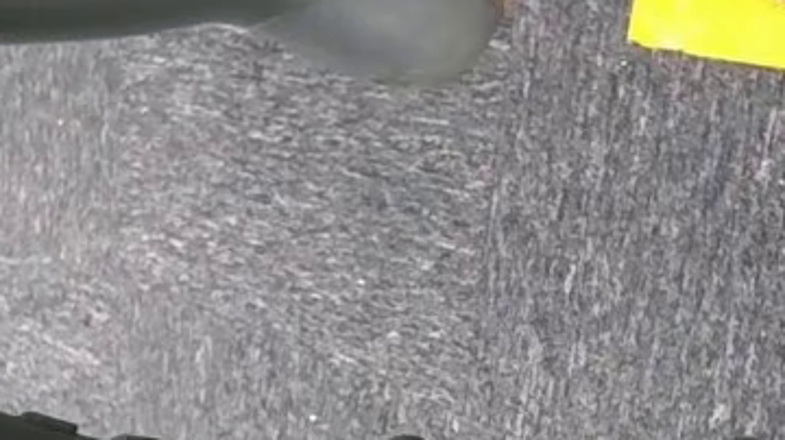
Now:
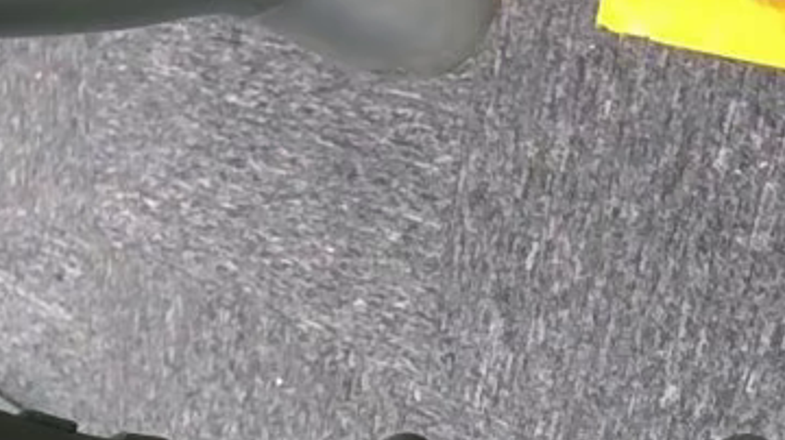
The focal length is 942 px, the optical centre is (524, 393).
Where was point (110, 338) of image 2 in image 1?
[139, 382]
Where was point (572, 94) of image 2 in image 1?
[605, 112]
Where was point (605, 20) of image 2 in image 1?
[636, 36]
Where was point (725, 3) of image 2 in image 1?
[760, 11]
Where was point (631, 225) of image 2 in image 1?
[672, 242]
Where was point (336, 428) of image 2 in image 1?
out of view
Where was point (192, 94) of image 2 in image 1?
[216, 133]
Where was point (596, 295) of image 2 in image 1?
[638, 315]
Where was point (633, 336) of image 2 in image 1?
[679, 356]
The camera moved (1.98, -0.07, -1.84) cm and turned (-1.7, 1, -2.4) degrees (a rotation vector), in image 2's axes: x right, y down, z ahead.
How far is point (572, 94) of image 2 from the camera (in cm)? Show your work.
In image 1: (605, 112)
Lens distortion: small
Corrected for the turn = (605, 112) rotated by (1.7, -1, 2.4) degrees = (602, 85)
Disparity in x = 602 − 572 = 30 px
Pixels from centre = 602 − 524 = 78 px
Depth = (focal length × move right − pixels from centre × move ahead) ÷ disparity = (942 × 1.98 − 78 × (-1.84)) ÷ 30 = (1865.16 − (-143.52)) ÷ 30 = 2008.68 ÷ 30 = 67.0 cm
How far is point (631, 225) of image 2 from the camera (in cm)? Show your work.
In image 1: (672, 242)
Lens distortion: small
Corrected for the turn = (672, 242) rotated by (1.7, -1, 2.4) degrees = (663, 220)
Disparity in x = 663 − 631 = 32 px
Pixels from centre = 663 − 524 = 139 px
Depth = (focal length × move right − pixels from centre × move ahead) ÷ disparity = (942 × 1.98 − 139 × (-1.84)) ÷ 32 = (1865.16 − (-255.76)) ÷ 32 = 2120.92 ÷ 32 = 66.3 cm
